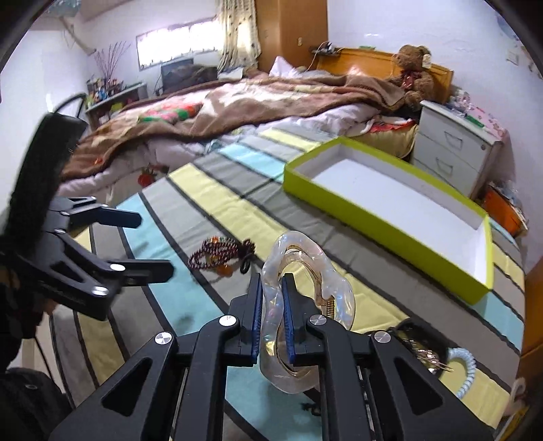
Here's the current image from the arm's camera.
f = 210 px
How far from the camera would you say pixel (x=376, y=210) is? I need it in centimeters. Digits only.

23.0

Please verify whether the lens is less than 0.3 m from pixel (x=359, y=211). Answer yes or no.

Yes

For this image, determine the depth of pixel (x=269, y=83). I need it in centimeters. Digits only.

128.8

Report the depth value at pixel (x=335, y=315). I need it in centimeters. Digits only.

9.6

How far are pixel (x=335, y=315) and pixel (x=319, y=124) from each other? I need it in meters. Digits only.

0.650

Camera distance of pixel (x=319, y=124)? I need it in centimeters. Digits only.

60.8

